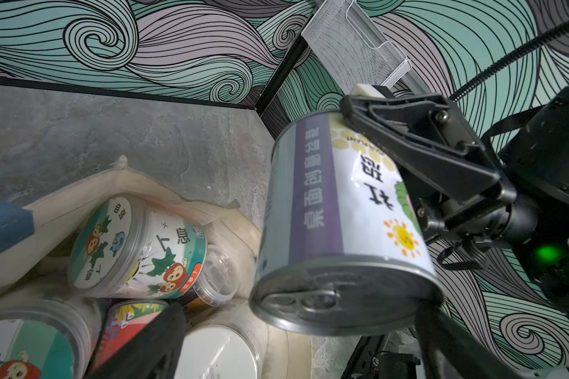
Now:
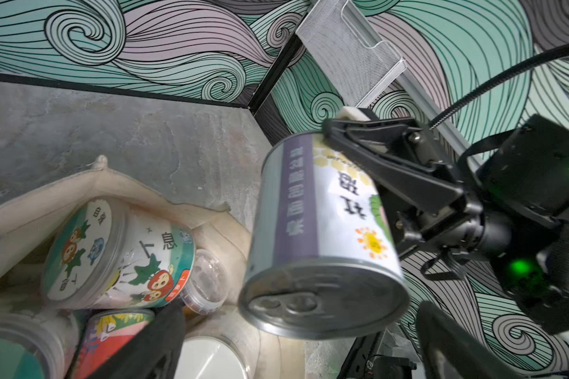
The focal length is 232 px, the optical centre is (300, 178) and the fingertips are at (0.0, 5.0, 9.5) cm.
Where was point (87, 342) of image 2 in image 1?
[109, 329]
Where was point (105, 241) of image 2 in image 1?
[126, 235]
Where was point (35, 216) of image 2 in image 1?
[64, 211]
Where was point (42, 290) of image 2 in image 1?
[69, 279]
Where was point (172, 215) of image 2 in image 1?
[185, 212]
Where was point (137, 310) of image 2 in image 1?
[153, 301]
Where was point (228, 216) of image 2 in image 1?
[238, 212]
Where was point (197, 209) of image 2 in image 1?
[209, 206]
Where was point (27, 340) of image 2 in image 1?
[59, 323]
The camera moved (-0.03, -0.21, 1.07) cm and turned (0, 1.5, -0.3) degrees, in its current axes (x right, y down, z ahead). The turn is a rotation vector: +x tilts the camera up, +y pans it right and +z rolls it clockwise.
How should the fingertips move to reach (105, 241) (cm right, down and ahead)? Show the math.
In image 1: (126, 235)
Lens distortion: small
Without the rotation = (126, 235) rotated by (0, -1.5, 0.3) degrees = (116, 235)
Shift in x = 116 - 105 = 11 px
Pixels from centre = 116 - 300 = -184 px
Depth = (focal length * move right - pixels from centre * move ahead) / shift = (232 * (-0.03) - (-184) * 1.07) / 11 = (-6.96 - (-196.88)) / 11 = 189.92 / 11 = 17.3 cm
Right of the camera ~ -14.5 cm
Down from the camera ~ 4.4 cm
Offset = (right, down, depth) - fingertips = (-14.5, 4.4, 17.3) - (0.0, 5.0, 9.5) = (-14.5, -0.6, 7.8) cm
If I closed now, would that point be between the fingertips? no
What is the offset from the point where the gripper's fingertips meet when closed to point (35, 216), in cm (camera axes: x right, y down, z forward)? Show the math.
In image 1: (64, 211)
Lens distortion: small
Without the rotation = (64, 211) rotated by (0, -1.5, 0.3) degrees = (51, 211)
Shift in x = 51 - 35 = 16 px
Pixels from centre = 51 - 300 = -249 px
Depth = (focal length * move right - pixels from centre * move ahead) / shift = (232 * (-0.03) - (-249) * 1.07) / 16 = (-6.96 - (-266.43)) / 16 = 259.47 / 16 = 16.2 cm
Right of the camera ~ -18.6 cm
Down from the camera ~ 2.5 cm
Offset = (right, down, depth) - fingertips = (-18.6, 2.5, 16.2) - (0.0, 5.0, 9.5) = (-18.6, -2.5, 6.7) cm
If I closed now, would that point be between the fingertips? no
